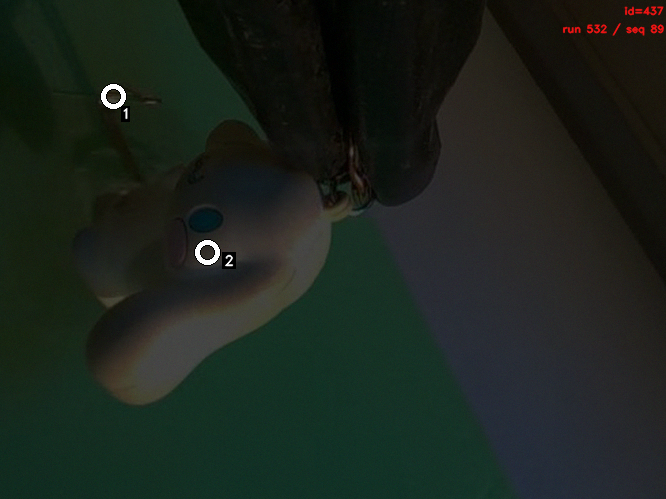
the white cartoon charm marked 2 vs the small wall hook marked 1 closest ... the white cartoon charm
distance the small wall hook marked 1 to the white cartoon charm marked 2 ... 6 centimetres
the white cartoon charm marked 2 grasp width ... 4 centimetres
